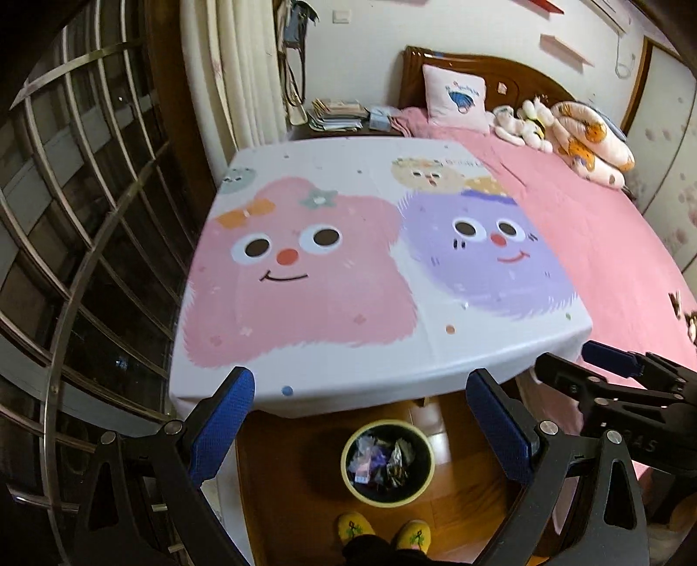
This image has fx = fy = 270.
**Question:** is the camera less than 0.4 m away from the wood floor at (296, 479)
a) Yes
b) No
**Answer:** b) No

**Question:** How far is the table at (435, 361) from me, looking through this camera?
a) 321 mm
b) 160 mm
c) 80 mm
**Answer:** a) 321 mm

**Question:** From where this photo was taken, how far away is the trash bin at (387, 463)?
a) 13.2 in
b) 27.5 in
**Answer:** b) 27.5 in

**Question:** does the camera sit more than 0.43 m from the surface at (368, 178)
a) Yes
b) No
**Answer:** a) Yes

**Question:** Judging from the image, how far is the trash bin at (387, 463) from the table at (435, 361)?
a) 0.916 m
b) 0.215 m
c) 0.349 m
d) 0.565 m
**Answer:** d) 0.565 m

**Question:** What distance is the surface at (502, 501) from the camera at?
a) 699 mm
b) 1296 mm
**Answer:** a) 699 mm

